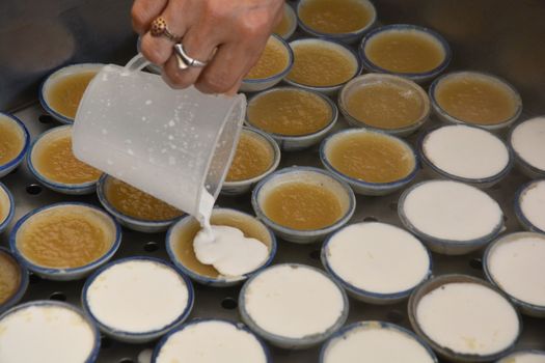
The blue rimmed cup near (x=66, y=271), length end to end? (in cm) Answer in a sentence. Answer: I'd guess 7.5 centimetres.
I'm curious how wide the white porcelain bowl near (x=137, y=299) is. (in cm) Answer in a sentence. Answer: I'd estimate 7.6 centimetres.
